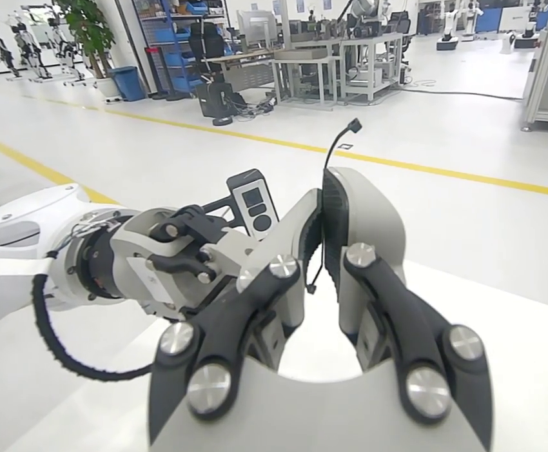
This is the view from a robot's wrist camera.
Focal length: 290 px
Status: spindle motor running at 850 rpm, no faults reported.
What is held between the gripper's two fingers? A thin black cable is held between the gripper's fingers.
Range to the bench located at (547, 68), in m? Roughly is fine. The bench located at (547, 68) sits 1.9 m from the camera.
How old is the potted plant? The photo can't show its age.
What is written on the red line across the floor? The floor lines are yellow, not red.
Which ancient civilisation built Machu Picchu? The Inca
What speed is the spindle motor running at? 850 rpm
